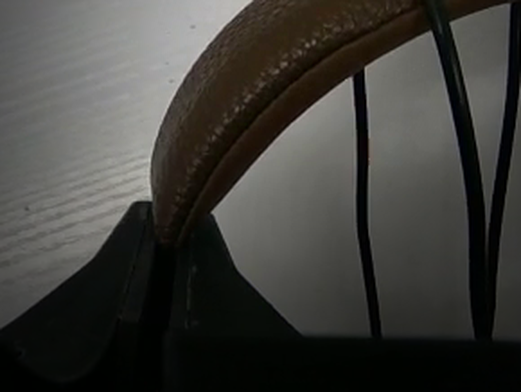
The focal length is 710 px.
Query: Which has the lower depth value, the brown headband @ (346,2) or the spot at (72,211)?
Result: The brown headband @ (346,2).
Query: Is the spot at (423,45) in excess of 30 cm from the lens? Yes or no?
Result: No.
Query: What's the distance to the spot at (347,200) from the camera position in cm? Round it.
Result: 23 cm.
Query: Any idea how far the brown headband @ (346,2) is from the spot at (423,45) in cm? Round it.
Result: 13 cm.
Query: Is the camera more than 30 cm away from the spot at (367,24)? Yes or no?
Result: No.
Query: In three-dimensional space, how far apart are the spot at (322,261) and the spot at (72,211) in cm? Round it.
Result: 8 cm.
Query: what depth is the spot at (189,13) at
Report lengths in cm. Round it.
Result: 23 cm.
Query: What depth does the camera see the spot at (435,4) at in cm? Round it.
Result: 10 cm.
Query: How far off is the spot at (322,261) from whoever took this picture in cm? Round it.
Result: 23 cm.
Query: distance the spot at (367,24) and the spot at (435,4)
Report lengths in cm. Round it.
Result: 1 cm.
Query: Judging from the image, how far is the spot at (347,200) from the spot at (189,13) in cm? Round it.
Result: 8 cm.
